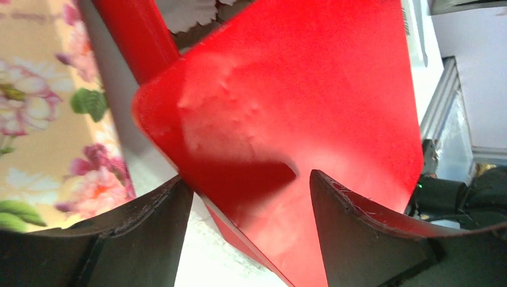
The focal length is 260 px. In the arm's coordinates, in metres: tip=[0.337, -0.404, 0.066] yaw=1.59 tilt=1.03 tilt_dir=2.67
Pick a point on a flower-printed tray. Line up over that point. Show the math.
Flower-printed tray: pixel (66, 182)
Spot straight below the gripper: (251, 174)
Gap right in the image ≈ -0.086 m
Gap up in the image ≈ -0.002 m
Image right, in the arm's axes = (cos(yaw), sin(yaw)) = (cos(1.59), sin(1.59)) = (-0.019, 1.000)
Image up, in the arm's axes = (-sin(yaw), cos(yaw)) = (-1.000, -0.019)
Move = gap right · image right + gap up · image up = -0.086 · (-0.019, 1.000) + (-0.002) · (-1.000, -0.019) = (0.004, -0.086) m
Goal = tip + move = (0.337, -0.404) + (0.004, -0.086) = (0.341, -0.490) m
Distance to move = √(0.004² + (-0.086)²) = 0.086 m
Lined up before moving (within 0.02 m)? 0.086 ≥ 0.02, so no
